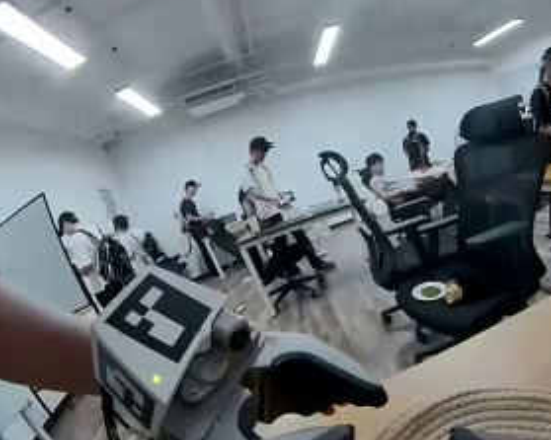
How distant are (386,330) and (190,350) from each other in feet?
6.209

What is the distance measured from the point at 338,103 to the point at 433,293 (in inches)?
207.42

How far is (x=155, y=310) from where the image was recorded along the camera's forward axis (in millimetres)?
206

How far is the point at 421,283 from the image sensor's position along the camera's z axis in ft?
4.096

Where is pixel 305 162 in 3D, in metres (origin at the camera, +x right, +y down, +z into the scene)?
(0.523, -1.080, 5.824)

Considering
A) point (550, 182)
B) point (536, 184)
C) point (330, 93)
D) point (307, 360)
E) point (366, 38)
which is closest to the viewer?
point (307, 360)

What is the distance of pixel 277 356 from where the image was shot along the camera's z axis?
232mm

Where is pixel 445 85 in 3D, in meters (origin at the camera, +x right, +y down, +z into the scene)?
(3.199, -2.967, 5.419)

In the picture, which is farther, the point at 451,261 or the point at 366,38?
the point at 366,38

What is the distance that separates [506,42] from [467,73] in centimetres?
105.8

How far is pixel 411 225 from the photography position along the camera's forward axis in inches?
50.53

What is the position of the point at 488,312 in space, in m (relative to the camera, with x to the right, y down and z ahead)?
(0.714, 0.304, 0.803)

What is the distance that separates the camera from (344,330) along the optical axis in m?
2.051

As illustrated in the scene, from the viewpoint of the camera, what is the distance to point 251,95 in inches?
228.60

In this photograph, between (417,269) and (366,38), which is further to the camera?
(366,38)

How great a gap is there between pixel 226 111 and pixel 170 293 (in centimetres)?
616.0

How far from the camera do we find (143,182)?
20.198 feet

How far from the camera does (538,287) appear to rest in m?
0.837

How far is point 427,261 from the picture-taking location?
132.3cm

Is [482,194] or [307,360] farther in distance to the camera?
[482,194]

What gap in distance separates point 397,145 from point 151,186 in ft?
15.710

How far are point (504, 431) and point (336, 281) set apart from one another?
121.17 inches

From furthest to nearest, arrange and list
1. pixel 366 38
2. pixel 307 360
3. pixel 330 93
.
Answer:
pixel 330 93
pixel 366 38
pixel 307 360
